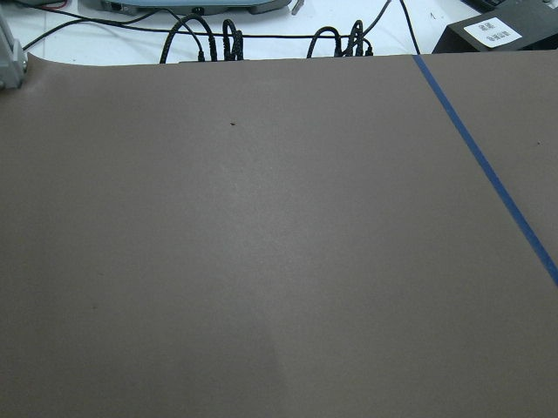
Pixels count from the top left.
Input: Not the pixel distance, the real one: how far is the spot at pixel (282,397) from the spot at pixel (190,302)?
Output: around 7.7 centimeters
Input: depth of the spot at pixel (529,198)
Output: around 34.9 centimeters
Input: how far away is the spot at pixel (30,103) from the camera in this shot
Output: around 31.1 centimeters
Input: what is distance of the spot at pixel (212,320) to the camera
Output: around 24.5 centimeters
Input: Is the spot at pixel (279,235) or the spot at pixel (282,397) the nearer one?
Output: the spot at pixel (282,397)
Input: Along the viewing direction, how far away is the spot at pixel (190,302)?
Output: around 24.9 centimeters
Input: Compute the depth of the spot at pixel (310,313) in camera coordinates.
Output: around 25.8 centimeters
